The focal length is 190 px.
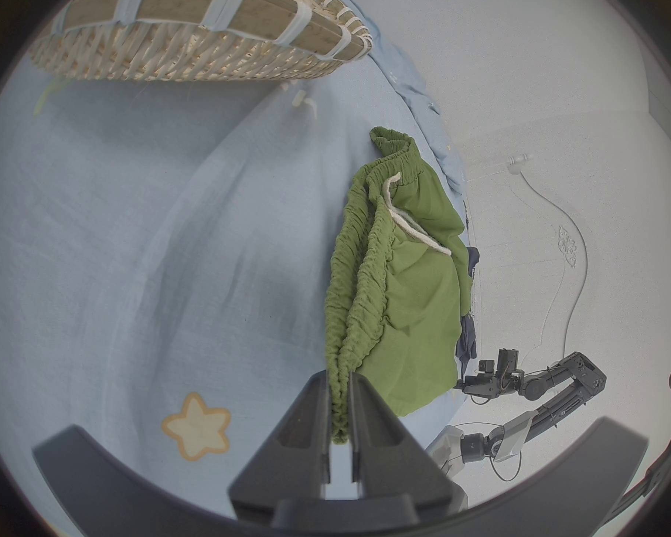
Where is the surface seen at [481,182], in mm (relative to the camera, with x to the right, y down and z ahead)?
(974, -582, 1029)

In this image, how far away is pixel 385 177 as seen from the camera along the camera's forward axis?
163mm

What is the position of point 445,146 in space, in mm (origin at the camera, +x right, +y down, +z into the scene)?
(434, -485, 619)

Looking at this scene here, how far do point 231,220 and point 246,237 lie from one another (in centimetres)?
1.2

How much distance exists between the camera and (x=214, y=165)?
85 mm

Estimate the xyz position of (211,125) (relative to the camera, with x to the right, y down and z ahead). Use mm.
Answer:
(-72, -83, 83)

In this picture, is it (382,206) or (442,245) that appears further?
(442,245)

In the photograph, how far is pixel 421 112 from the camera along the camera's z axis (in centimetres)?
50.4

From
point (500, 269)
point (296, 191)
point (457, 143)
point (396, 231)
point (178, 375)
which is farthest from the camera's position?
point (457, 143)

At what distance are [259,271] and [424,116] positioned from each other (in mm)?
752

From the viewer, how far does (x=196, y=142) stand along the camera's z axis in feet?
0.26

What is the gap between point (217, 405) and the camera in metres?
0.07

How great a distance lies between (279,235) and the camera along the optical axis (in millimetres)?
112

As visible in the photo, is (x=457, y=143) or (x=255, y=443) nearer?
(x=255, y=443)

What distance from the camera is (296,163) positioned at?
12.9cm

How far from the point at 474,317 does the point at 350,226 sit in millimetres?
1008

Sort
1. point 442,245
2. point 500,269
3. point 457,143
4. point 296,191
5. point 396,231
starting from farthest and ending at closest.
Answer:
point 457,143
point 500,269
point 442,245
point 396,231
point 296,191

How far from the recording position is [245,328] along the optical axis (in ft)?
0.29

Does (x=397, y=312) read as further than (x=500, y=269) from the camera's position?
No

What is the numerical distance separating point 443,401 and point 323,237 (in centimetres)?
49.8

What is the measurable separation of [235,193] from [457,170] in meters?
0.94

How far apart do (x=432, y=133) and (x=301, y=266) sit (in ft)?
2.48

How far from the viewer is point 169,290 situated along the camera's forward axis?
0.217 ft
